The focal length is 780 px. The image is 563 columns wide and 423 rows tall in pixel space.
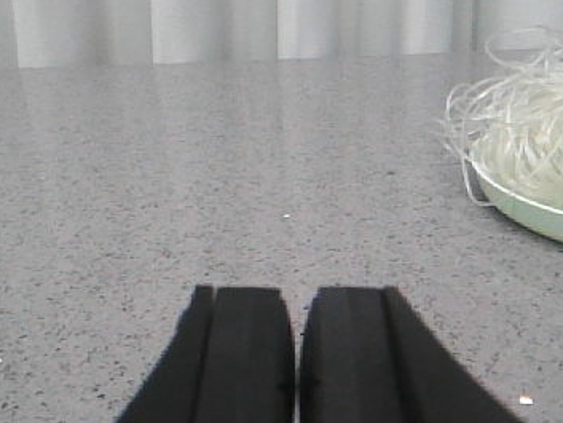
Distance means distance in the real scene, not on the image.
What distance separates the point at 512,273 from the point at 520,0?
52.5 centimetres

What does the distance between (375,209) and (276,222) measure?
0.182 ft

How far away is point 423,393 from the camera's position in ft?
0.282

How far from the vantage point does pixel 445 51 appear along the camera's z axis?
2.640ft

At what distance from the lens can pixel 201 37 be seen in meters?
0.793

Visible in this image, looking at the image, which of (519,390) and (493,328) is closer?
(519,390)

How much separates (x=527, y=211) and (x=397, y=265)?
0.070 m

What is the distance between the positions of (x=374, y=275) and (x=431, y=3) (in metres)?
0.502

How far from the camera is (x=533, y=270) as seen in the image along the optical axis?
353mm

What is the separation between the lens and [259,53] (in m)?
0.804

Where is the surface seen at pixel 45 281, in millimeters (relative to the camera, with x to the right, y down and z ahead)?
(-107, 32, 363)

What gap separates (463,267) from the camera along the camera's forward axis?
0.359 meters

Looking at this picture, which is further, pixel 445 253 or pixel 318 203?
pixel 318 203

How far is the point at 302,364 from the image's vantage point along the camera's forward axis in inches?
4.24

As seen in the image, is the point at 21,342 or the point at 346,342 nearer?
the point at 346,342

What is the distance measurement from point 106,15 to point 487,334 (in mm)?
602

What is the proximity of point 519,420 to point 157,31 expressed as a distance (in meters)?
0.746

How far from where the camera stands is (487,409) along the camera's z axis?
0.083 meters

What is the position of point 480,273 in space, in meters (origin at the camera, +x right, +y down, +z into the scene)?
(0.090, 0.028, 0.352)

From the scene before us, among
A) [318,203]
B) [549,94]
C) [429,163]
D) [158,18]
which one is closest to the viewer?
[549,94]

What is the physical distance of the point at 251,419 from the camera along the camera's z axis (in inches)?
3.39

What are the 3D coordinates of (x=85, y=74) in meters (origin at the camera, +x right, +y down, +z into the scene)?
(-0.190, -0.133, 0.757)

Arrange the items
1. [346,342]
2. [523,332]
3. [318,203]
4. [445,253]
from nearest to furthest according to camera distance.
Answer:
[346,342] → [523,332] → [445,253] → [318,203]
